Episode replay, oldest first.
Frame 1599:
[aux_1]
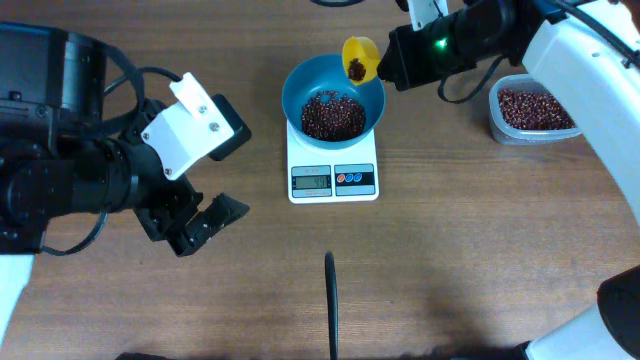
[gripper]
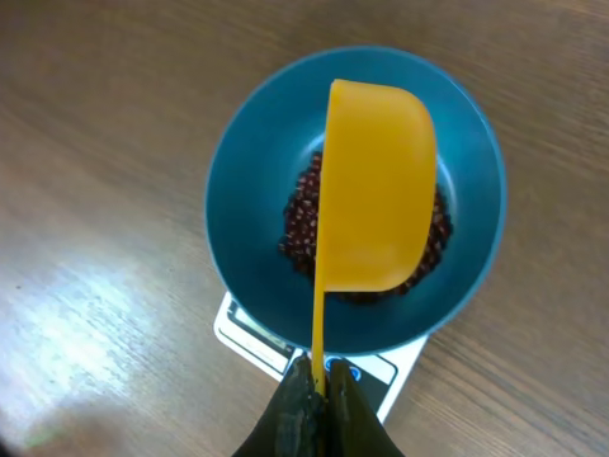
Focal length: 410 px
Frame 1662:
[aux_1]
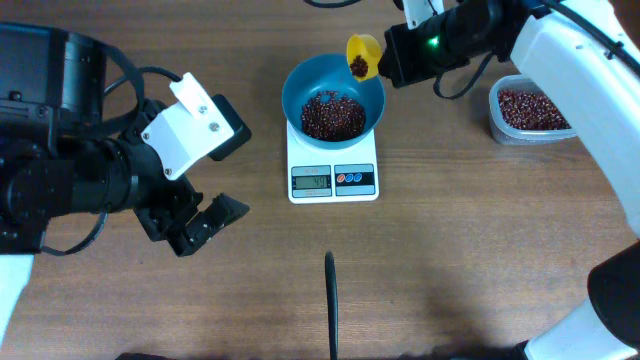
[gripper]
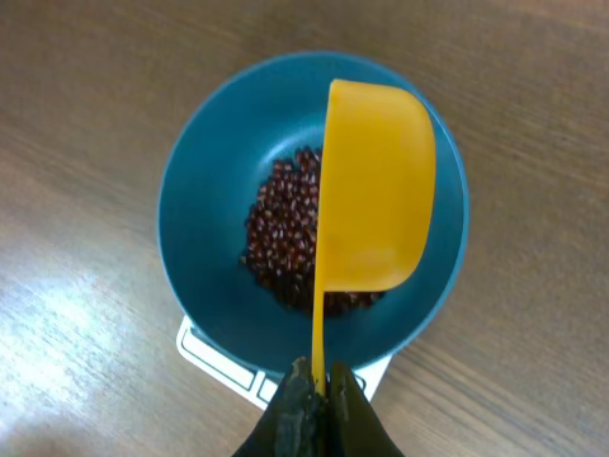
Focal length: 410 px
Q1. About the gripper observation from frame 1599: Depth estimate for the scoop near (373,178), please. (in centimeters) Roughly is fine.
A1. 10 centimeters.

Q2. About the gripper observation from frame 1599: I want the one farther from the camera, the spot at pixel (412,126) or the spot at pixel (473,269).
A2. The spot at pixel (473,269).

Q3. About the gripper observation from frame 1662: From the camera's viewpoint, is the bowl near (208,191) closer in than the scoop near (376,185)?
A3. No.

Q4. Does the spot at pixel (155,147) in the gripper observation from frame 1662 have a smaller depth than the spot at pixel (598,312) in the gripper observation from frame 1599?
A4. No.

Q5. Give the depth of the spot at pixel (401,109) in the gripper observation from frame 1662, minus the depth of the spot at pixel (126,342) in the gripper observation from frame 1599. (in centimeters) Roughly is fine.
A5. -29 centimeters.

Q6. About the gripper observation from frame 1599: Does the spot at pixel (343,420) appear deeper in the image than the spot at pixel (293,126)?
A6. No.

